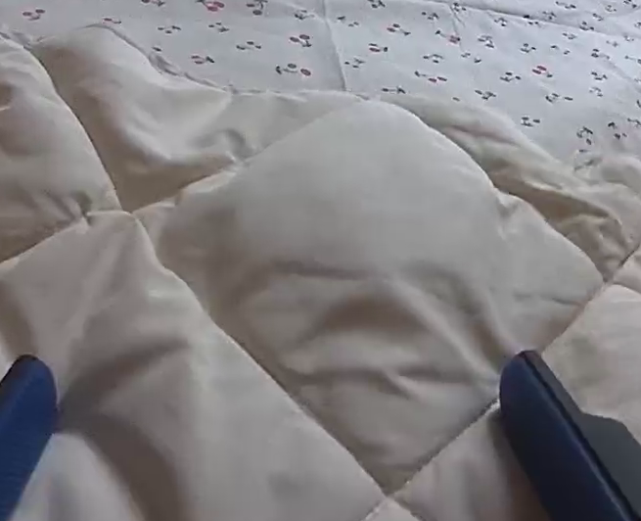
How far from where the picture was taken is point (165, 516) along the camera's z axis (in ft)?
0.337

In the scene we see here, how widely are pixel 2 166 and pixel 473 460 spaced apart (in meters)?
0.132

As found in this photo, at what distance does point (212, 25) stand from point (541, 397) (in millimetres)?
254

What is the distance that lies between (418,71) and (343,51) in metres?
0.039

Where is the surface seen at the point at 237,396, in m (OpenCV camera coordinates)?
(-0.016, 0.027, 0.118)

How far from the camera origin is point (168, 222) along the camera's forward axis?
14.3 cm

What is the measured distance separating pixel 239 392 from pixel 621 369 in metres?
0.095

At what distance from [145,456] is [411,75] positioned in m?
0.237

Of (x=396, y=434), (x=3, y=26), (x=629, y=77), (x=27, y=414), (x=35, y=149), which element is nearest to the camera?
(x=27, y=414)

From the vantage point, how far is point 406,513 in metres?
0.111

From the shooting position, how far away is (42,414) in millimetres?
105

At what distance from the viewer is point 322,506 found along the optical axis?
0.109m

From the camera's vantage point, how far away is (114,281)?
0.129 m

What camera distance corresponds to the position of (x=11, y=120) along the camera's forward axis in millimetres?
146

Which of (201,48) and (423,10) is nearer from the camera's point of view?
(201,48)

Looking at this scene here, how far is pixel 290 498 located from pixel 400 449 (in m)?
0.025

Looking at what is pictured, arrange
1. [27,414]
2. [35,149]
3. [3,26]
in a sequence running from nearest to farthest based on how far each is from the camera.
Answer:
[27,414], [35,149], [3,26]

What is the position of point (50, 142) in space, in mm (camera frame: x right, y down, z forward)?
(-70, -30, 145)

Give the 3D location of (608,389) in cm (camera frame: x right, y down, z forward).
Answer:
(7.1, 3.3, 13.6)

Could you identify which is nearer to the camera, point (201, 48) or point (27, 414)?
point (27, 414)

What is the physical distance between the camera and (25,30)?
26.4cm

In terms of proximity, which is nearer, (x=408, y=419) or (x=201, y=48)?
(x=408, y=419)

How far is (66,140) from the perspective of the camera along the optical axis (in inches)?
5.77
